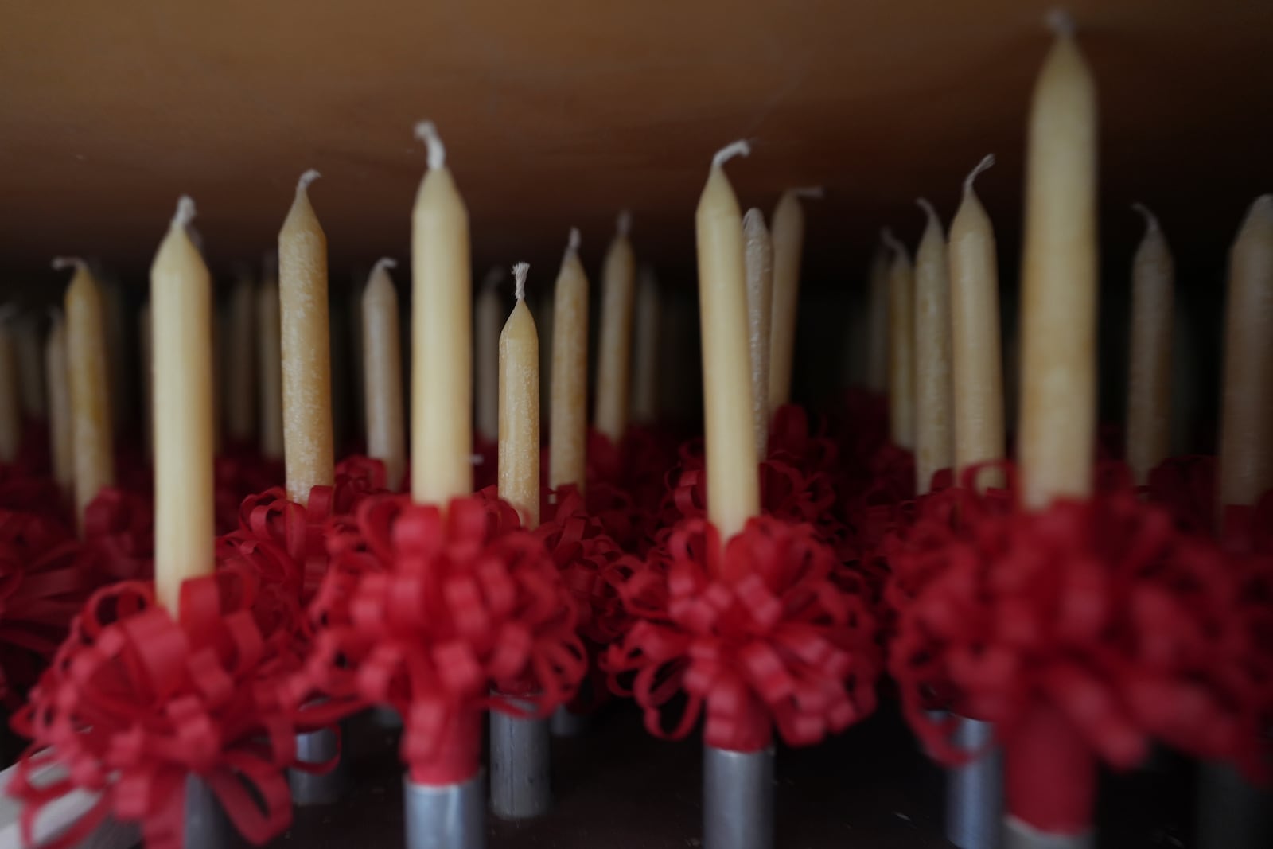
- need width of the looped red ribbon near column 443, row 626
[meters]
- approx. 0.07m
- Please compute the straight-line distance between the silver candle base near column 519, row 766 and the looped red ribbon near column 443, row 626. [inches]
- approx. 4in
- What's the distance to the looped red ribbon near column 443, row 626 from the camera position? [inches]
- approx. 10in
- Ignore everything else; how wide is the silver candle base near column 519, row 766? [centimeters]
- approx. 2cm
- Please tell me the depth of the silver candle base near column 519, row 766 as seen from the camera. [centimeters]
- approx. 31cm
